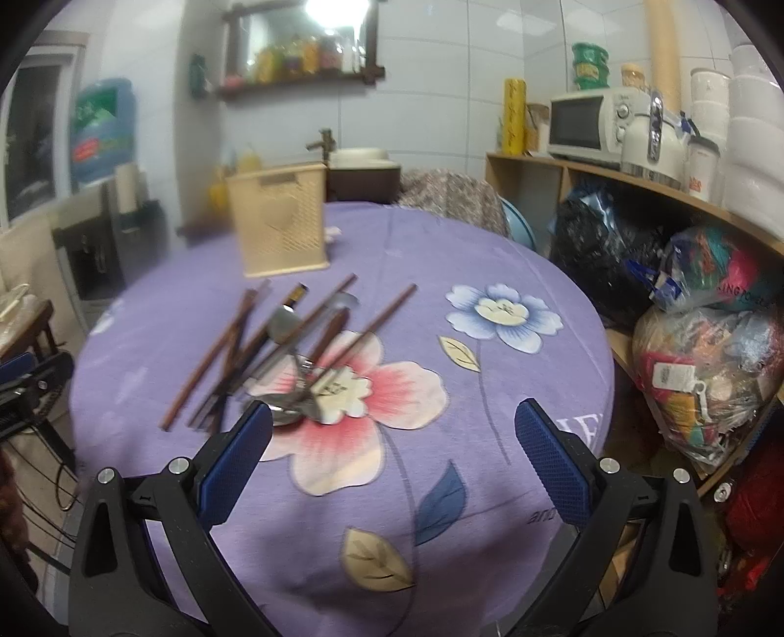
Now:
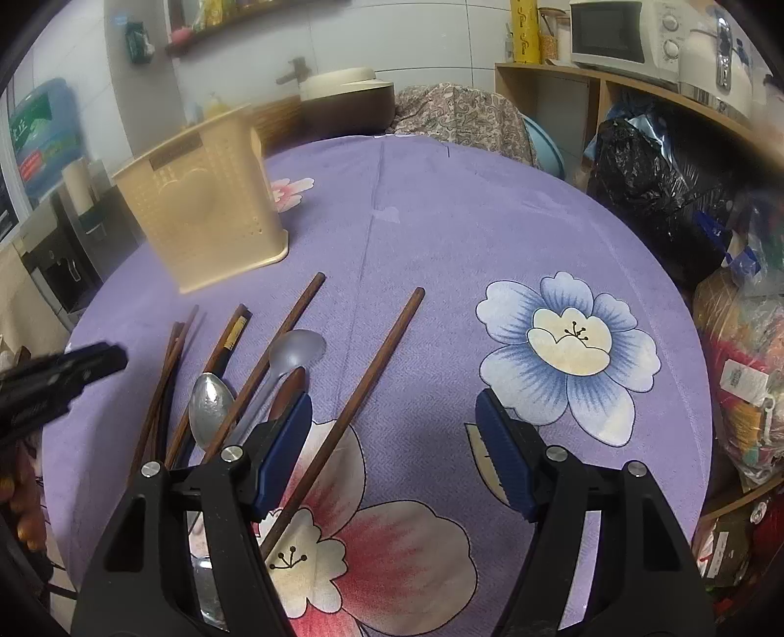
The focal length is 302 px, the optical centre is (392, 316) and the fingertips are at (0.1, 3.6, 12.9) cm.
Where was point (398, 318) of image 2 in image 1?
[400, 293]
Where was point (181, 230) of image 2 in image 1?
[266, 231]
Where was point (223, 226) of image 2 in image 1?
[294, 236]
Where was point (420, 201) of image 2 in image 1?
[416, 248]
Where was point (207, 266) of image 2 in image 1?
[273, 261]
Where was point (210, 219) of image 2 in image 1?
[287, 230]
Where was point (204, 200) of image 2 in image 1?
[287, 216]
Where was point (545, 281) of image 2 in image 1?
[488, 287]
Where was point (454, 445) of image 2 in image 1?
[431, 342]
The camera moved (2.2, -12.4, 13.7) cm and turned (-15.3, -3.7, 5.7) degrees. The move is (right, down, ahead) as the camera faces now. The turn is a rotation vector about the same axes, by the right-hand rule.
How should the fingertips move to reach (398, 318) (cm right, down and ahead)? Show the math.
Same point in image 1: (400, 293)
Lens distortion: small
Corrected for the turn = (400, 293) rotated by (15.3, 3.7, -5.7) degrees = (414, 206)
Shift in y = 206 − 318 = -112 px
Pixels from centre = 206 − 316 = -110 px
Depth = (focal length × move down − pixels from centre × move ahead) / shift = (302 × (-12.4) − (-110) × 13.7) / (-112) = (-3744.8 − (-1507)) / (-112) = -2237.8 / (-112) = 20.0 cm
Right of the camera = (x − centre x) × depth / focal length = (398 − 392) × 20.0 / 302 = 0.4 cm
Down from the camera = (y − centre y) × depth / focal length = (318 − 316) × 20.0 / 302 = 0.1 cm
Offset = (right, down, depth) − fingertips = (0.4, 0.1, 20.0) − (0.1, 3.6, 12.9) = (0.3, -3.5, 7.1) cm
Would closing now pinch that exact spot? no
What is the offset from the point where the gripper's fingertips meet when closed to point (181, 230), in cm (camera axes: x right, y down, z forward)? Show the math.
Same point in image 1: (266, 231)
Lens distortion: too large to triangulate
Depth by eye ≈ 22.3 cm
Right of the camera ≈ -19.8 cm
Down from the camera ≈ -8.1 cm
Offset = (right, down, depth) − fingertips = (-19.8, -8.1, 22.3) − (0.1, 3.6, 12.9) = (-19.9, -11.7, 9.4) cm
Would closing now pinch that exact spot? no
